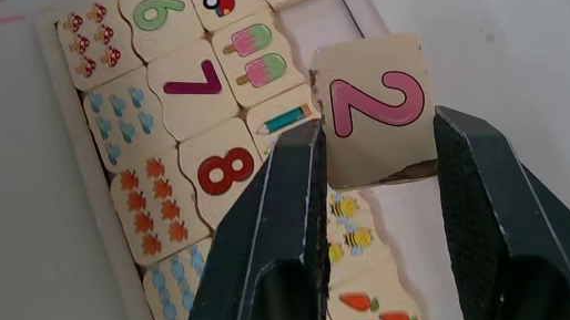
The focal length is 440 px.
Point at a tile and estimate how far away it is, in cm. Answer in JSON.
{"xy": [187, 80], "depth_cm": 16.9}
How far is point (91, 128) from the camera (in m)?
0.166
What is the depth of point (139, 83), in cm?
17.0
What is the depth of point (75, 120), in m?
0.169
